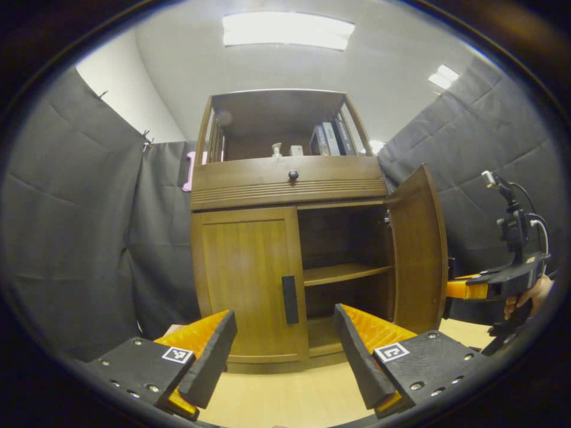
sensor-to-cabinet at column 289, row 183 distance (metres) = 0.544
